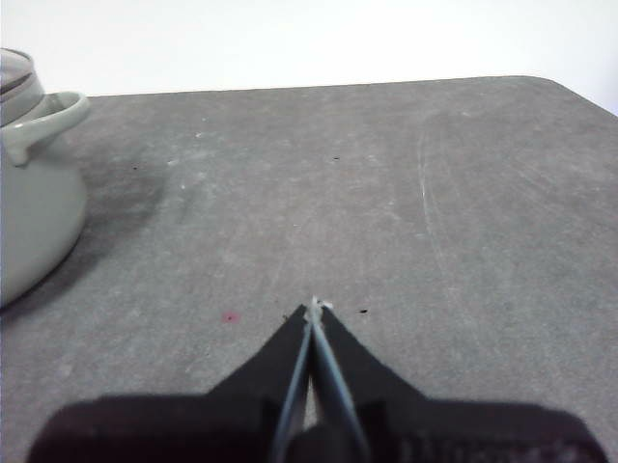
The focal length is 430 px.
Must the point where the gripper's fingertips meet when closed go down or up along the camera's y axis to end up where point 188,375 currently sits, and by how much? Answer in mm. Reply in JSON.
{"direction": "down", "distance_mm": 55}

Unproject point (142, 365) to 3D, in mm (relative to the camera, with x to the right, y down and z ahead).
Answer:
(-103, 80, 259)

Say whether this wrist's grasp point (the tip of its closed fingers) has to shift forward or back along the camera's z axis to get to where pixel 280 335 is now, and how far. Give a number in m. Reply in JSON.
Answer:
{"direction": "back", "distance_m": 0.019}

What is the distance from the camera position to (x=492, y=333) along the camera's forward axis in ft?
0.890

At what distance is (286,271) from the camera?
326 millimetres

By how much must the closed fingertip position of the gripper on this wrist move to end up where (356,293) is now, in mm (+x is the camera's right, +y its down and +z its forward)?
(27, 15, 181)

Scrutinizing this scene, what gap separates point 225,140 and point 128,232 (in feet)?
0.675

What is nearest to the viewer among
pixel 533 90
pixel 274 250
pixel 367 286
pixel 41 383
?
pixel 41 383

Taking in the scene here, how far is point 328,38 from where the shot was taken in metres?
0.672

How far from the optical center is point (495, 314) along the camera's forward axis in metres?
0.283

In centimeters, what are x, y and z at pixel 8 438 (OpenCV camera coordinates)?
(-15.9, 10.7, 22.2)

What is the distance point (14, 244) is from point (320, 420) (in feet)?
0.831

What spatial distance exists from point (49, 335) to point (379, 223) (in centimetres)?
25.6

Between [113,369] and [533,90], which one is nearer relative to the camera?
[113,369]

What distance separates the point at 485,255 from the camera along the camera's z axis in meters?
0.335

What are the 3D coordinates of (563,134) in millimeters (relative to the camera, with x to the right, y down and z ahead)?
(291, -113, 517)

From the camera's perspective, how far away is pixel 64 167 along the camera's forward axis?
0.316 m

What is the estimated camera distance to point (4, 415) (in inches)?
9.19

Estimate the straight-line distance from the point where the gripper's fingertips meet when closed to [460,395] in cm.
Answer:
14.9

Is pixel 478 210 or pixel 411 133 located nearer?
pixel 478 210

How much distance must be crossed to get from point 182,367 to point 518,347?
0.200 meters

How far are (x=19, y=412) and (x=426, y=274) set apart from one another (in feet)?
0.865

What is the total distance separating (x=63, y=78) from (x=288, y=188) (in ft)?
1.627

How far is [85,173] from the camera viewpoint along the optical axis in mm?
476

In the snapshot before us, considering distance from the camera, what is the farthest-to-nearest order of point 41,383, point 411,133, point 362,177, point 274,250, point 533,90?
point 533,90 → point 411,133 → point 362,177 → point 274,250 → point 41,383

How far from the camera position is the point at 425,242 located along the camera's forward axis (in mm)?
351
